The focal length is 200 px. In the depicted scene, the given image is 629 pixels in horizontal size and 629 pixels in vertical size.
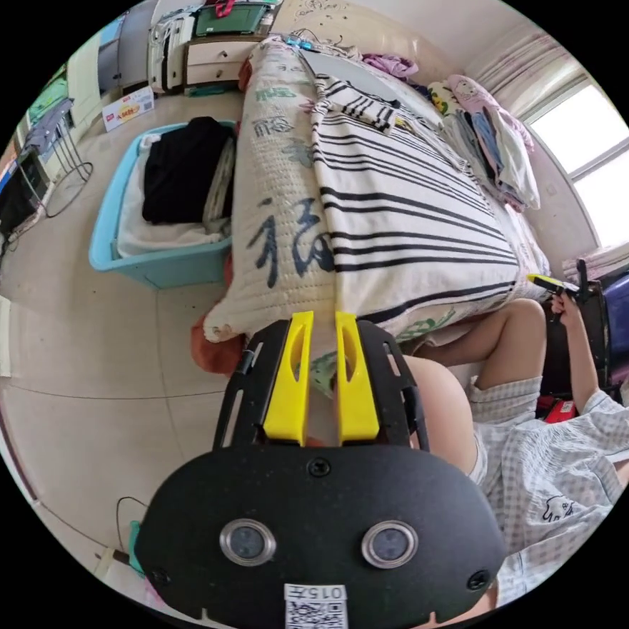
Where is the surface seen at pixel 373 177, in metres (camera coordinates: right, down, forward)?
(0.086, -0.206, 0.251)

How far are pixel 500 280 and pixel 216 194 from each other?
2.526 feet

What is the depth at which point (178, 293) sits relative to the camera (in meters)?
0.60

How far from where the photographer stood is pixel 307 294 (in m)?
0.19

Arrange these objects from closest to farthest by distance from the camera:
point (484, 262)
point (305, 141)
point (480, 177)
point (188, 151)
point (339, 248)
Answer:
point (339, 248), point (305, 141), point (484, 262), point (188, 151), point (480, 177)

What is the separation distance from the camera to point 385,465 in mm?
45

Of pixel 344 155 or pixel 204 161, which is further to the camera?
pixel 204 161

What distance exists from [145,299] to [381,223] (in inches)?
29.85

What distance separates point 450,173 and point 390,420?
65.0cm

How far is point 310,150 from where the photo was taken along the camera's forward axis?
243mm

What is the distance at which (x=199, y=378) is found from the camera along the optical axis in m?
0.58

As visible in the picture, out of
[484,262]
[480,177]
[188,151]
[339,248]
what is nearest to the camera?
[339,248]

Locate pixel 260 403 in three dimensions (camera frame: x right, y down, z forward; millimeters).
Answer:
(-21, 33, 71)

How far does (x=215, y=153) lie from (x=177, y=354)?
643 millimetres

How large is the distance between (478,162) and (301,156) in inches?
33.99

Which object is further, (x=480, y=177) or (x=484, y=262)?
(x=480, y=177)

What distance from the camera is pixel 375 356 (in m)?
0.09

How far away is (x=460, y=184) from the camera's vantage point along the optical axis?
0.39m

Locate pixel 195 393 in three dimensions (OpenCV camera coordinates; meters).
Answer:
(-0.391, 0.256, 0.562)

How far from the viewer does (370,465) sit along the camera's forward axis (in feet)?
0.15

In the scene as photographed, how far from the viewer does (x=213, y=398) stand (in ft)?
1.89

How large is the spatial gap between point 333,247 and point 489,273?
1.256 feet
